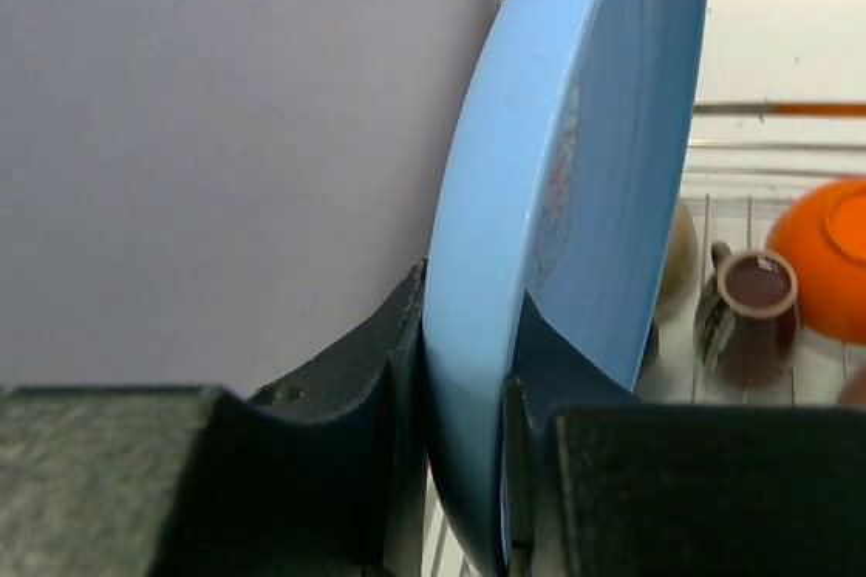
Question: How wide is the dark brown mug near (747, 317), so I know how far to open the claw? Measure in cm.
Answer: 5.7 cm

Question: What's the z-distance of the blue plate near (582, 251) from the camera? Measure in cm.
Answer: 21.7 cm

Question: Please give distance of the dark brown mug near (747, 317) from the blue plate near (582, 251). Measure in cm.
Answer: 16.1 cm

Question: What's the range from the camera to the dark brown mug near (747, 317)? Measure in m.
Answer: 0.328 m

